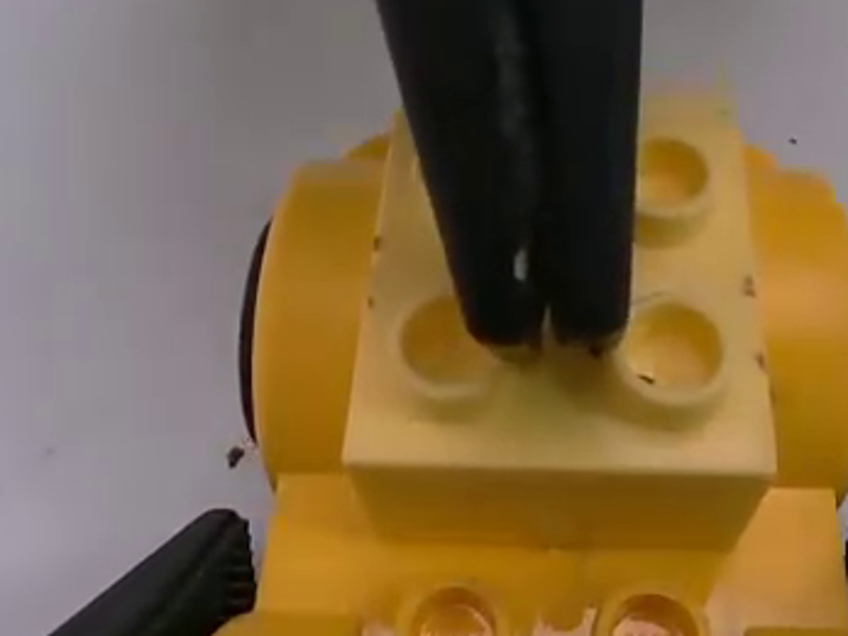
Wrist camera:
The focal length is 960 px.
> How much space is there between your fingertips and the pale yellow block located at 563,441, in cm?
3 cm
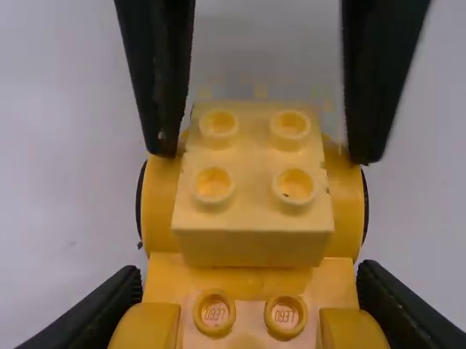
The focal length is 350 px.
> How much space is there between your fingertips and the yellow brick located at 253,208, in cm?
3 cm
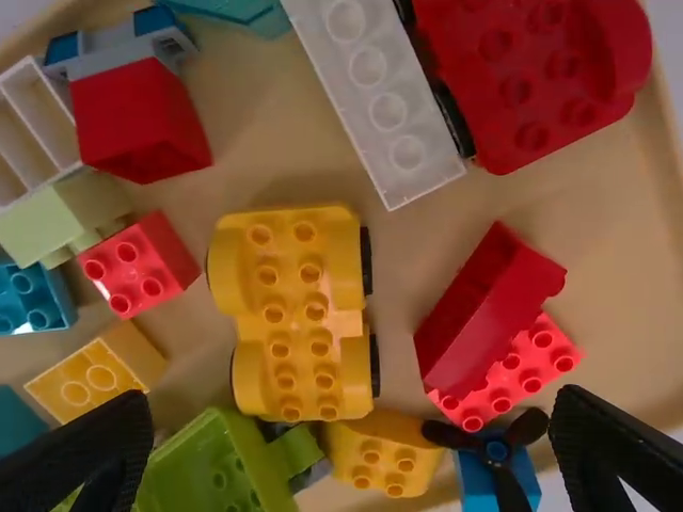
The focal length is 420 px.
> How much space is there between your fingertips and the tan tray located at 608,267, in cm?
14 cm
